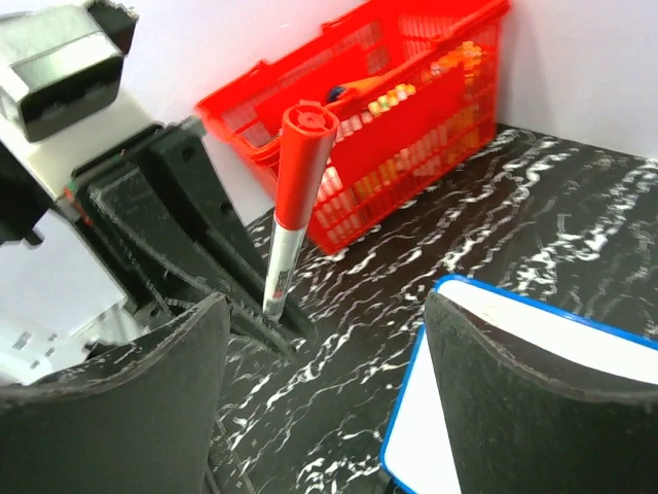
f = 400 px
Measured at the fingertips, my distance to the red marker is 71 millimeters.
